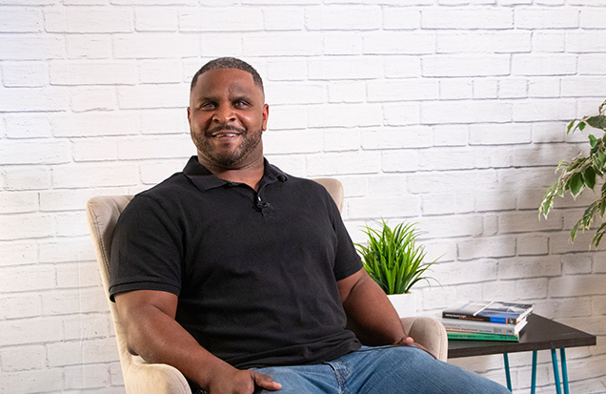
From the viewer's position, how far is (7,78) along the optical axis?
2.24m

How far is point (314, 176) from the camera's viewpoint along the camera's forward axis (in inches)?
98.3

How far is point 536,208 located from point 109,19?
1767 millimetres

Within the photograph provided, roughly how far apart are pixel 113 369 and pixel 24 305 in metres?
0.37

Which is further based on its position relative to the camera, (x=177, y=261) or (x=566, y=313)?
(x=566, y=313)

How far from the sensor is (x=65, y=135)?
228 cm

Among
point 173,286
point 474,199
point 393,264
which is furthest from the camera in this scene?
point 474,199

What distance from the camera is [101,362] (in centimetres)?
236

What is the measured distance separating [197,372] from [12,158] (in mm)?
1191

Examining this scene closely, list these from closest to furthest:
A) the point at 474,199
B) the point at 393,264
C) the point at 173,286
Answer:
the point at 173,286 → the point at 393,264 → the point at 474,199

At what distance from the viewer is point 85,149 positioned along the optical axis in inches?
90.6

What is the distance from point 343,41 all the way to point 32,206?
123cm

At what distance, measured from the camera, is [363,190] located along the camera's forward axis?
255cm

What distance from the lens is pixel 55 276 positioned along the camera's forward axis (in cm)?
231

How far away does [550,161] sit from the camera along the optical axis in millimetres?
2713

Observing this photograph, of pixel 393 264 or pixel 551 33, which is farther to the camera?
pixel 551 33

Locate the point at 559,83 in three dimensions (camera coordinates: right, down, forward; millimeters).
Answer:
(1017, -449, 2693)

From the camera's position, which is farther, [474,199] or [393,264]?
[474,199]

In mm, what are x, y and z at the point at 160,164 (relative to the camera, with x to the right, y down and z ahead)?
(-495, -113, 2367)

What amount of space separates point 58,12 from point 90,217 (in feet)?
2.79

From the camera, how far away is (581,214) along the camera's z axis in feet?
9.05

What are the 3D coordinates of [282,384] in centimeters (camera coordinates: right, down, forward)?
(-4, 40, 146)

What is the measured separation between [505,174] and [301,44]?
0.95 m
